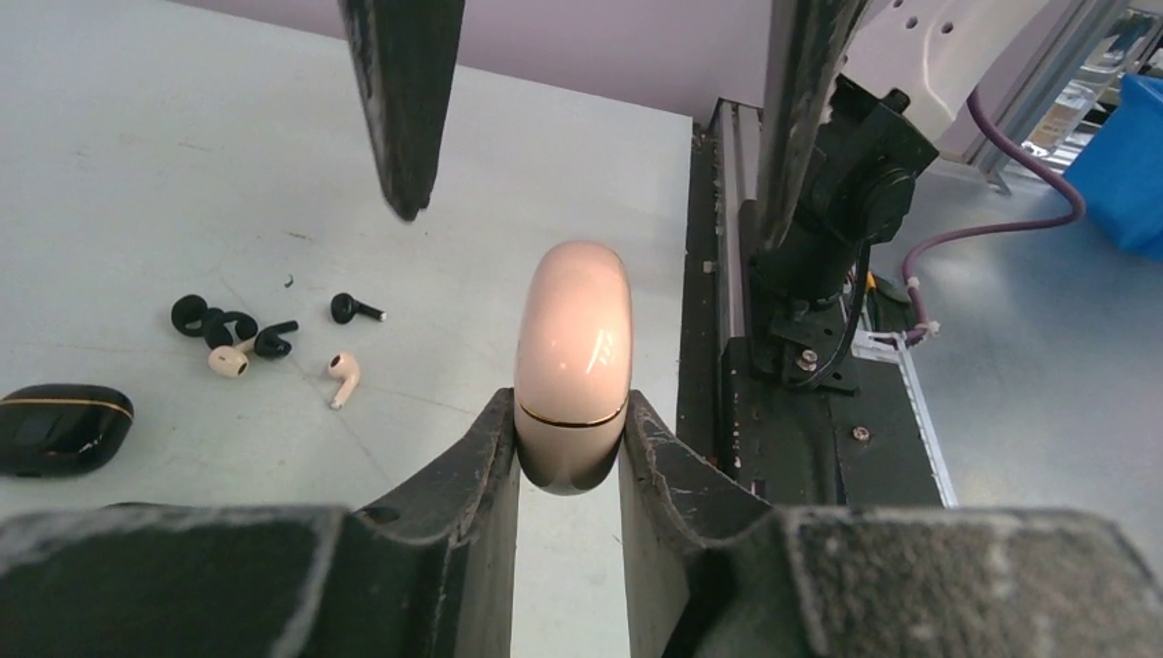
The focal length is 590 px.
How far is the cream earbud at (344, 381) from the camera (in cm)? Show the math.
True span ≈ 2.6 cm
Endpoints: (342, 352), (346, 400)
Span in pixels = √((346 − 342)² + (400 − 352)²) = 48 px
Distance = focal length × true span / span in pixels = 590 × 2.6 / 48 = 32.0 cm
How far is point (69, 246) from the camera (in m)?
0.36
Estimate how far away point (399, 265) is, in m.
0.39
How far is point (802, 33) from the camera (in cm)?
10.3
